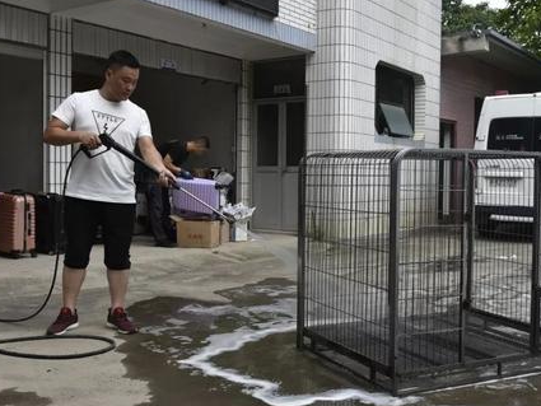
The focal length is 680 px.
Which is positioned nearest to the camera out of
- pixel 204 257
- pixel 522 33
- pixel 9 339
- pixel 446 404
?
pixel 446 404

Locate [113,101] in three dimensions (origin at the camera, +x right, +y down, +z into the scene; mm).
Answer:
(-1111, -724, 4894)

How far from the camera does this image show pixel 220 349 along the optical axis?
4621 millimetres

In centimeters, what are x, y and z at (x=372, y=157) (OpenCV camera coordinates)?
(57, -26, 381)

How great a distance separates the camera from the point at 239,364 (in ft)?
14.0

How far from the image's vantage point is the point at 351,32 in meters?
10.6

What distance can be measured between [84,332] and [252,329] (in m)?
1.22

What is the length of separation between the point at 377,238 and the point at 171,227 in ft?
21.3

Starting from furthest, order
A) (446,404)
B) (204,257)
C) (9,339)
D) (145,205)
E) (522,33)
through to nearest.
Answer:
1. (522,33)
2. (145,205)
3. (204,257)
4. (9,339)
5. (446,404)

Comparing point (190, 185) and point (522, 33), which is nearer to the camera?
point (190, 185)

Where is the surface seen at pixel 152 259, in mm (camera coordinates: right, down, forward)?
(-1429, 677, 8321)

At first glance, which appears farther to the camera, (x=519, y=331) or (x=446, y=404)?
(x=519, y=331)

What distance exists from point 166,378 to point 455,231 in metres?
1.89

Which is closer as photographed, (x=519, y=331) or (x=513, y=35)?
(x=519, y=331)

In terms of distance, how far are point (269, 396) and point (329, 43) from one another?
777 centimetres

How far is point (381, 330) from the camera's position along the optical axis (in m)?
4.21

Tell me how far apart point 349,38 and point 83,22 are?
401 centimetres

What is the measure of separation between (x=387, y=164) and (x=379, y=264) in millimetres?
565

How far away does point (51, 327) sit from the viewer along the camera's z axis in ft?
15.7

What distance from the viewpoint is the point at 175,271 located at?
793 cm

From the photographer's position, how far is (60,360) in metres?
4.25

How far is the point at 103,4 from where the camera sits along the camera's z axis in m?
8.03

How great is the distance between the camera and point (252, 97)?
11725 mm
